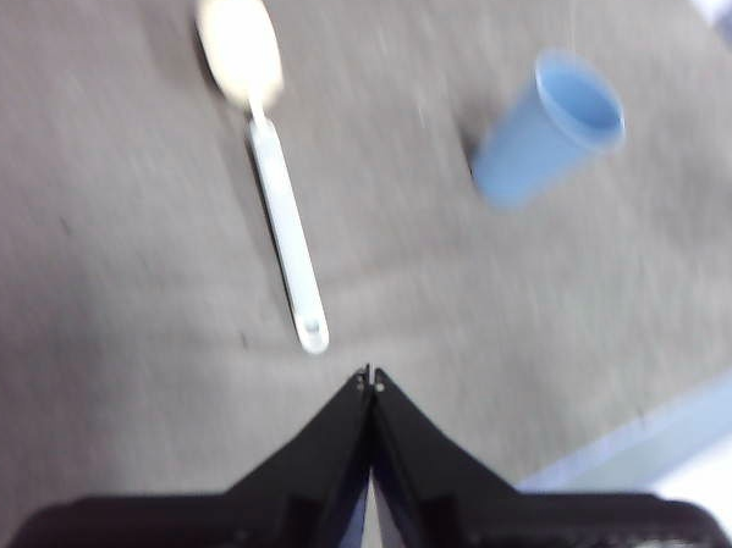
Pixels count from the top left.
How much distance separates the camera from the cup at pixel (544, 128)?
Approx. 39.6 cm.
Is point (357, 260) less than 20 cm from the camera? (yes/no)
No.
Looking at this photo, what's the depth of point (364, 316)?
Approx. 37.9 cm.
